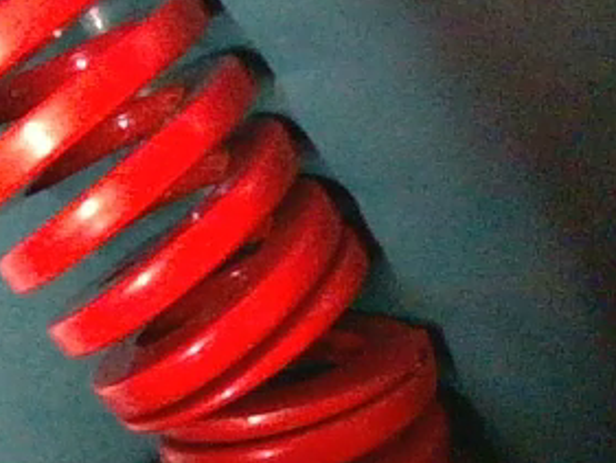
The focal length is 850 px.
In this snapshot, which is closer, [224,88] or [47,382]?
[224,88]

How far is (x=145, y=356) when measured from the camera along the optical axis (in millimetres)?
70

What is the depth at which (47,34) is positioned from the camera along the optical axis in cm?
6.4

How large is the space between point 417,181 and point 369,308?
2.1 cm

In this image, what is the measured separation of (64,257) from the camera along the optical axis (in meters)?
0.06

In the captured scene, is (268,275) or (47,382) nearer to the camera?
(268,275)

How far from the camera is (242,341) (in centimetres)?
6.9

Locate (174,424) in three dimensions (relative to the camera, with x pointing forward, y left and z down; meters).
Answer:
(0.071, 0.011, 0.016)

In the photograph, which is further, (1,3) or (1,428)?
(1,428)

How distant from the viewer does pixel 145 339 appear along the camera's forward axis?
73 mm

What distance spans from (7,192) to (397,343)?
0.04 m

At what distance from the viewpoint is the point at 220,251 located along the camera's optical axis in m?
0.07

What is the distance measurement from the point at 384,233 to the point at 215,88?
0.80 inches

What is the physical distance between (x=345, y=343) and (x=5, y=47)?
3.9 centimetres

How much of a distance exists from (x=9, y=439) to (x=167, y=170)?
0.04 m

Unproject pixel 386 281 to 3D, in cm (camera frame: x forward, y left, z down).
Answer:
(8.2, -0.8, 0.5)

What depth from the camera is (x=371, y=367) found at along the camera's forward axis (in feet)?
0.24

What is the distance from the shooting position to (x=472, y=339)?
7.9 centimetres

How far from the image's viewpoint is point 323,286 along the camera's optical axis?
2.93 inches

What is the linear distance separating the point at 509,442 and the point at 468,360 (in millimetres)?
12

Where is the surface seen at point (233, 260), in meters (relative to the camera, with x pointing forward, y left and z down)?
(0.072, 0.006, 0.002)
